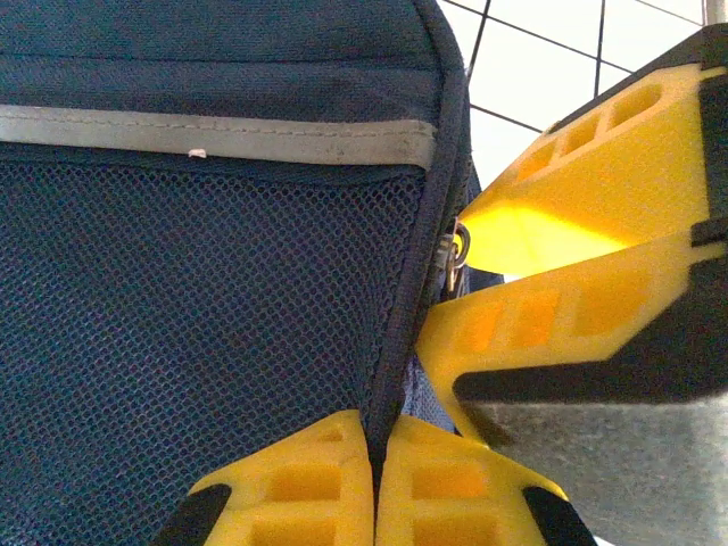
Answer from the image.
[INFO] farther one between pixel (498, 30) and pixel (152, 245): Pixel (498, 30).
[INFO] pixel (458, 258) z distance from camera: 102 mm.
[INFO] Euclidean pixel (502, 262)–pixel (179, 176): 87 mm.
[INFO] camera range to pixel (165, 314): 108 mm.
[INFO] pixel (179, 176) depth: 110 mm.
[INFO] pixel (502, 262) distance to camera: 124 mm.
[INFO] pixel (56, 505) camera distance: 106 mm.
[INFO] distance between pixel (152, 245) and pixel (56, 505): 66 mm.
